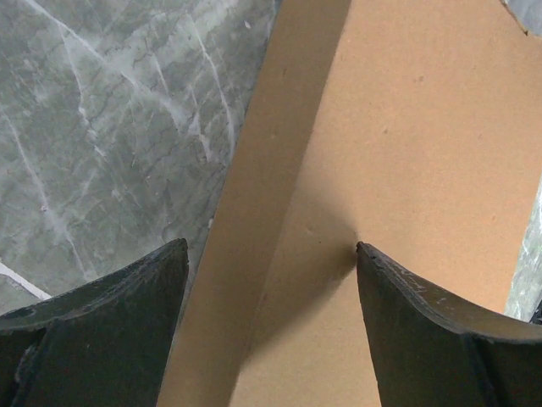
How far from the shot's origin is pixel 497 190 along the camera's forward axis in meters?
0.20

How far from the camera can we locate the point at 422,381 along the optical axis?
3.02 inches

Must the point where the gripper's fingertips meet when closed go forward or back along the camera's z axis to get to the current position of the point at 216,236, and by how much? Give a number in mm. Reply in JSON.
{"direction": "forward", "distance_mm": 19}

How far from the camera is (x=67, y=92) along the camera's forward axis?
144 mm

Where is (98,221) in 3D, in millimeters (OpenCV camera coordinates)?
(-72, 8, 156)

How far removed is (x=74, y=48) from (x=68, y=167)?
4.6 cm

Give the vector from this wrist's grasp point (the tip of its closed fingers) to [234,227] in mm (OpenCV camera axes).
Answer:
(-16, -8, 8)

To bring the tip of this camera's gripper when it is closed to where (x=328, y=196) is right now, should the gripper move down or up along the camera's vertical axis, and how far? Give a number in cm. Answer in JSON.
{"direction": "up", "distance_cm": 2.1}

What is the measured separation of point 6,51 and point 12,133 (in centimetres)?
2.9

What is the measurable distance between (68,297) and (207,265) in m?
0.08

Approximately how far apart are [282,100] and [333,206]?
0.162 ft

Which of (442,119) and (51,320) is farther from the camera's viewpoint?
(442,119)

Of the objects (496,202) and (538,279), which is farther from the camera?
(538,279)

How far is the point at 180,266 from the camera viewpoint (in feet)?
0.47

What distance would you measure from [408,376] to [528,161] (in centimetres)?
18.8

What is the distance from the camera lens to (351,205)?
145mm

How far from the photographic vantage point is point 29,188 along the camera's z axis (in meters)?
0.14

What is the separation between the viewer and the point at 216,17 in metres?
0.17

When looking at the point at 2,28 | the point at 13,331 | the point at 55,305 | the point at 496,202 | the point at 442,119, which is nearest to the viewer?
the point at 13,331

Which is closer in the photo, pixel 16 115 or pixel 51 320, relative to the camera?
pixel 51 320

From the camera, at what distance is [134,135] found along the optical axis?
0.519 ft

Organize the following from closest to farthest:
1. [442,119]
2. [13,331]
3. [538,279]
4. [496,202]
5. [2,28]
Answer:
[13,331], [2,28], [442,119], [496,202], [538,279]

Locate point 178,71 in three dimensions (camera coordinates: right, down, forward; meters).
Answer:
(-0.041, -0.058, 0.164)

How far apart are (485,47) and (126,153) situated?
178 mm

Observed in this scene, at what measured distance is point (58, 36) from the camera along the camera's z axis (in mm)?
140

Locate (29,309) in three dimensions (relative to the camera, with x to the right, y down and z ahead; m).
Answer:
(-0.055, 0.024, 0.085)

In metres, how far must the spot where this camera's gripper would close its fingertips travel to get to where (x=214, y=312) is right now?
0.04
